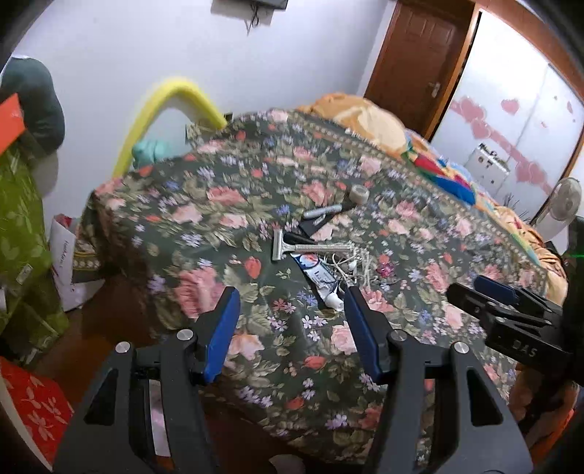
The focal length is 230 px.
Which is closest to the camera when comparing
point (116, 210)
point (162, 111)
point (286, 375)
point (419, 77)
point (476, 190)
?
point (286, 375)

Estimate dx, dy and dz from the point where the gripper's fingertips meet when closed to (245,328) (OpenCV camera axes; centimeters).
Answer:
(-4.9, 6.3, 8.7)

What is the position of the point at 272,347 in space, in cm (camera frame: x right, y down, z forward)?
(-2.2, 12.3, 22.3)

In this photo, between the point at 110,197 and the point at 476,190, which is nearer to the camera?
the point at 110,197

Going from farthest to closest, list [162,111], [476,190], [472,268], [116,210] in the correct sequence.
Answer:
[476,190], [162,111], [472,268], [116,210]

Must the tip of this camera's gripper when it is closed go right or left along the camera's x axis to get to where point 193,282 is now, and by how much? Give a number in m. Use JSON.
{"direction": "left", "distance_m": 0.101}

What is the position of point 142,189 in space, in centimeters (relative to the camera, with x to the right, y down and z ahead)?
(-24.3, -7.3, 29.8)

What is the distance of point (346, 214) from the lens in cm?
39.4

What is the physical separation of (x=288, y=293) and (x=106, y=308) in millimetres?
731

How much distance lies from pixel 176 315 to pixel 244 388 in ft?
0.351

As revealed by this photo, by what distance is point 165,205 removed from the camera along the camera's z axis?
0.943 ft

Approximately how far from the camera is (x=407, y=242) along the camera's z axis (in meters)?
0.376

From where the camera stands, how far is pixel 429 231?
41.2 cm

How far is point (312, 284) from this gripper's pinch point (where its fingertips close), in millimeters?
152

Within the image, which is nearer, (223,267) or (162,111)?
(223,267)

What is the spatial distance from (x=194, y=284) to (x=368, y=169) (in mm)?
445

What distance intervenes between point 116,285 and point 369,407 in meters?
0.847

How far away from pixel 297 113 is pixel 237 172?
13.25 inches

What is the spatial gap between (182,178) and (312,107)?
515 millimetres

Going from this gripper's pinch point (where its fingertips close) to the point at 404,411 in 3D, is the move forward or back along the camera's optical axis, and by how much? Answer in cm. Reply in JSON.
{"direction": "back", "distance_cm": 9.2}

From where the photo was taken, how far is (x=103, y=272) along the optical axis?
0.325 meters

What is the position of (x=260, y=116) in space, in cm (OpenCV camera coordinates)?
(-8.1, -30.1, 50.8)

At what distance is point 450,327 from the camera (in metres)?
0.262

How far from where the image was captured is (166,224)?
252mm

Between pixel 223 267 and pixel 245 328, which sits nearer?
pixel 245 328

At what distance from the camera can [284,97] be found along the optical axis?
139.5 centimetres

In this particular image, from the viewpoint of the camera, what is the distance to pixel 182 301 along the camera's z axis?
0.674 ft
